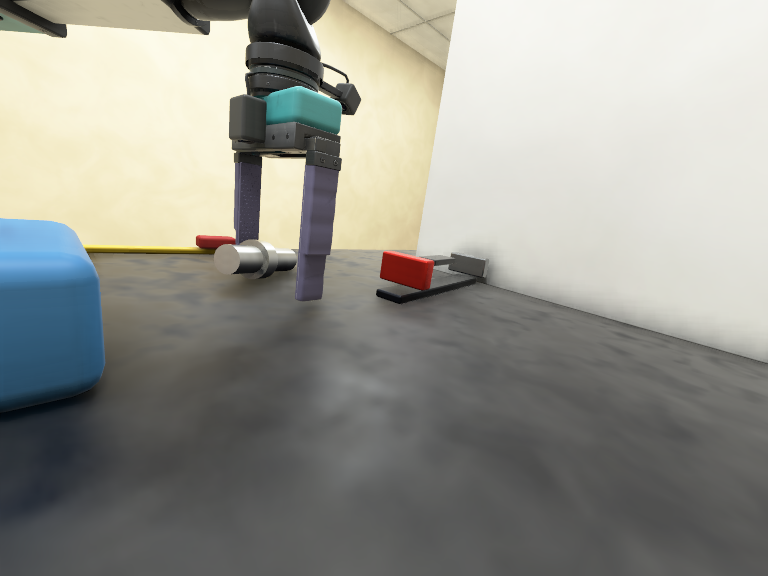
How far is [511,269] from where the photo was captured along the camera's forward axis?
0.510 m

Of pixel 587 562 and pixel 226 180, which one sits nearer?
pixel 587 562

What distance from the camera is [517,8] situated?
0.475 m

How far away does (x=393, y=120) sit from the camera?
4.837 metres

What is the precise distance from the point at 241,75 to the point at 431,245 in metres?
3.710

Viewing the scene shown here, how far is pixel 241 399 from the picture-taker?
0.163 meters

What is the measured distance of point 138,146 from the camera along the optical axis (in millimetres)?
2901

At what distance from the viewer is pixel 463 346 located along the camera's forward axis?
10.59 inches

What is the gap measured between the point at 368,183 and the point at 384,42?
1793mm

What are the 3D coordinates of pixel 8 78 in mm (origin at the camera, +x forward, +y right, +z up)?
(2314, -2618, 1461)

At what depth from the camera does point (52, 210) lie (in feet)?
8.644

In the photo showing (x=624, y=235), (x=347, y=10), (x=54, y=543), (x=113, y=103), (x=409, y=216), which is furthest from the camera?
(x=409, y=216)

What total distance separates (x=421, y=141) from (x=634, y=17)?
5.391 m

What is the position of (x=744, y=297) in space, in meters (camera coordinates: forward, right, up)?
(0.341, 0.371, -0.010)

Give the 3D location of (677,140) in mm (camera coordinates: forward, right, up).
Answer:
(368, 325, 163)

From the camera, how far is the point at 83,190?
2730 millimetres

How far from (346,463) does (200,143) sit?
3.851 m

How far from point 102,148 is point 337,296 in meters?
3.497

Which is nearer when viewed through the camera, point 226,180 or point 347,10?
point 226,180

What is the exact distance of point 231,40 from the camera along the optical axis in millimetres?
3177

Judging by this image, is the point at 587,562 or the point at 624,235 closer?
the point at 587,562

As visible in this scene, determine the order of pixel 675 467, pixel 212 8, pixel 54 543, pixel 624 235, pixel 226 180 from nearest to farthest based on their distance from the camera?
pixel 54 543 → pixel 675 467 → pixel 212 8 → pixel 624 235 → pixel 226 180
